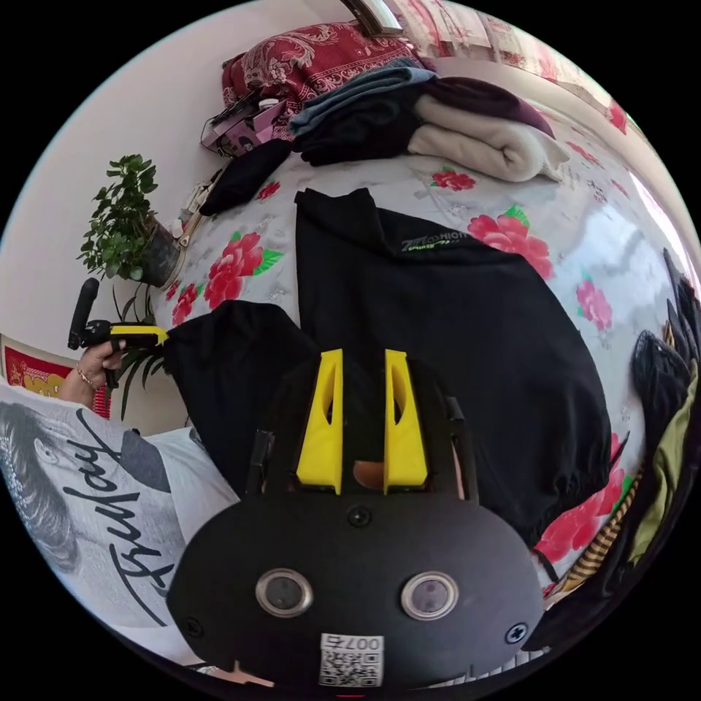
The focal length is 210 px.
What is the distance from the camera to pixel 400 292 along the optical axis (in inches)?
9.44

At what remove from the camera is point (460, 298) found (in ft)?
0.71

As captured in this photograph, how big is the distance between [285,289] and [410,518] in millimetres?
330

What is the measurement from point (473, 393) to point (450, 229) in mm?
213

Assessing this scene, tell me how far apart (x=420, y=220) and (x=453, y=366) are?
0.21 metres

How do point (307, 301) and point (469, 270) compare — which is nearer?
point (469, 270)

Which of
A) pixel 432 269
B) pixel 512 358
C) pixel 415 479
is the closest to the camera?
pixel 415 479

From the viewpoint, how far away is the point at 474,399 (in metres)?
0.19

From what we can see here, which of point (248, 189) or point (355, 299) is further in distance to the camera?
point (248, 189)

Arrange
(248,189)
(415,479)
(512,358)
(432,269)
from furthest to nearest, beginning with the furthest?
(248,189)
(432,269)
(512,358)
(415,479)

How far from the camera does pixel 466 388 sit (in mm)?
198

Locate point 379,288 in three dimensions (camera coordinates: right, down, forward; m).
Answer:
(0.038, -0.087, 0.250)

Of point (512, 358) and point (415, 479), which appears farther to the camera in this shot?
point (512, 358)

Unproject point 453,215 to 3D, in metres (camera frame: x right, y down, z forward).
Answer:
(0.159, -0.216, 0.246)

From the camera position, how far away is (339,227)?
28.7cm

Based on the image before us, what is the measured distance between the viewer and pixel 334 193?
13.14 inches

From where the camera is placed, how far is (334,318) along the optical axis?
263 mm

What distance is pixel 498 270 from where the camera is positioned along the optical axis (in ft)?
0.67

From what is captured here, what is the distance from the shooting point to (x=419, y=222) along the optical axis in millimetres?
248

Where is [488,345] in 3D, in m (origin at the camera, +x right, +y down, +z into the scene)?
(0.153, -0.013, 0.197)

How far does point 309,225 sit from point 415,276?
8.45 inches

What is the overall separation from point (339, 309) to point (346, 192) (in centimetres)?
26.5

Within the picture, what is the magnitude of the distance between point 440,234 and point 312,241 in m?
0.20
